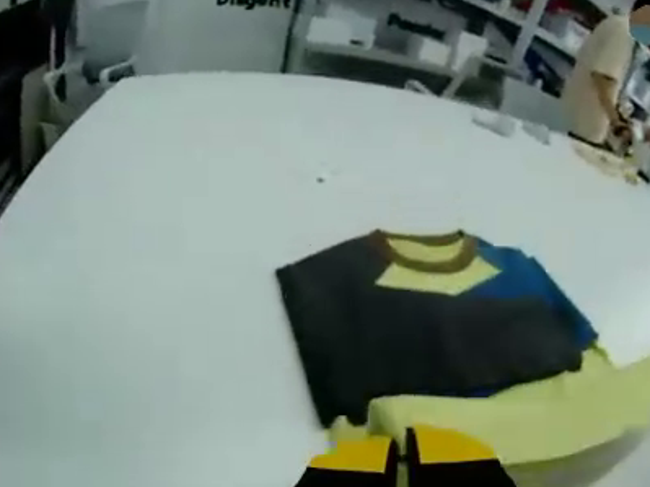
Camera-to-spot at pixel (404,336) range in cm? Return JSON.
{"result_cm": 28.6}
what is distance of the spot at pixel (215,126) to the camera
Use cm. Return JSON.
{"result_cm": 57.0}
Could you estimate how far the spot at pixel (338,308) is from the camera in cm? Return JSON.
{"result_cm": 30.0}
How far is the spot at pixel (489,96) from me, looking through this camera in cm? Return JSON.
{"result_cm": 169.2}
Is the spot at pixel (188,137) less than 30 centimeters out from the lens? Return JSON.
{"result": false}
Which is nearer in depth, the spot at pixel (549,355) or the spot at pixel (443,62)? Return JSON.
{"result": "spot at pixel (549,355)"}
